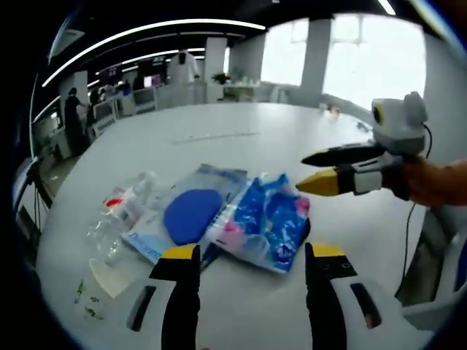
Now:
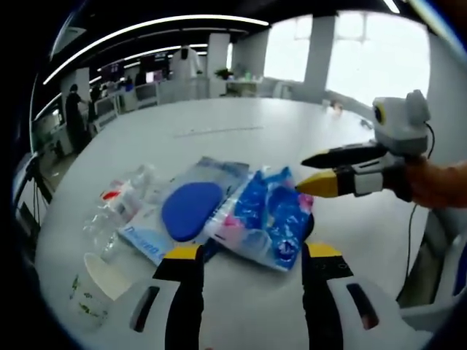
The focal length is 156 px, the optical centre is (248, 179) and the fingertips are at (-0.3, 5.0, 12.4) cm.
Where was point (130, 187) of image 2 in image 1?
[133, 193]
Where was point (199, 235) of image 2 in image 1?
[201, 240]
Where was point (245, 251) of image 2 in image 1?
[245, 255]
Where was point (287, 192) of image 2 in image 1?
[284, 198]
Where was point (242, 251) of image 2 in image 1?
[242, 255]
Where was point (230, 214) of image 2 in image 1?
[230, 219]
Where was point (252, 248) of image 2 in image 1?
[251, 252]
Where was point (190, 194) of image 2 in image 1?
[191, 200]
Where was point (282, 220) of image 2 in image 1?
[279, 225]
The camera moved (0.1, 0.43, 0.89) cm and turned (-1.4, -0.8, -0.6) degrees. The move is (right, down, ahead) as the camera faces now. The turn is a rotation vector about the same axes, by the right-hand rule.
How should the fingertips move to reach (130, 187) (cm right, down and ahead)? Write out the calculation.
In image 1: (133, 193)
Lens distortion: too large to triangulate
Depth by eye ≈ 17.8 cm
Right of the camera ≈ -17.1 cm
Down from the camera ≈ 1.0 cm
Offset = (right, down, depth) - fingertips = (-17.1, 1.0, 17.8) - (-0.3, 5.0, 12.4) = (-16.8, -4.0, 5.4) cm
Between the fingers? no
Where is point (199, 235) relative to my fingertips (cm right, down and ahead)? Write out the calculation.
In image 1: (201, 240)
Lens distortion: small
With the camera's turn undone = (201, 240) rotated by (1.4, 0.8, 0.6) degrees = (203, 235)
Shift in x = 203 - 199 = 4 px, too small to triangulate
Depth by eye ≈ 18.1 cm
Right of the camera ≈ -6.2 cm
Down from the camera ≈ 7.0 cm
Offset = (right, down, depth) - fingertips = (-6.2, 7.0, 18.1) - (-0.3, 5.0, 12.4) = (-5.9, 2.0, 5.7) cm
Between the fingers? no
